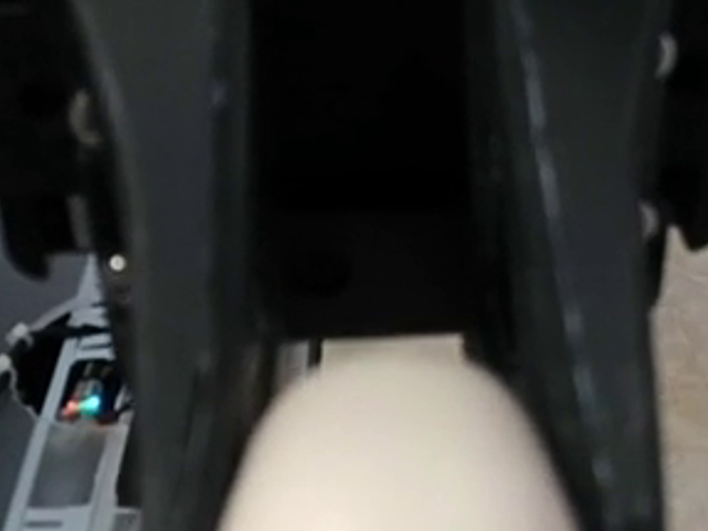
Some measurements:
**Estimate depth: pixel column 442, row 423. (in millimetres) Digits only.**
75

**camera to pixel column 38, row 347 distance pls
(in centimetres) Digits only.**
63.8

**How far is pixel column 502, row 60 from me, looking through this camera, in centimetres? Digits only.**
11.0

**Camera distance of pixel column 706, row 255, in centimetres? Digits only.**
65.5

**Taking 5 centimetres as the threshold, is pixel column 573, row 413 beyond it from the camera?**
Yes

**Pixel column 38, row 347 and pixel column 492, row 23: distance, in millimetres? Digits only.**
554

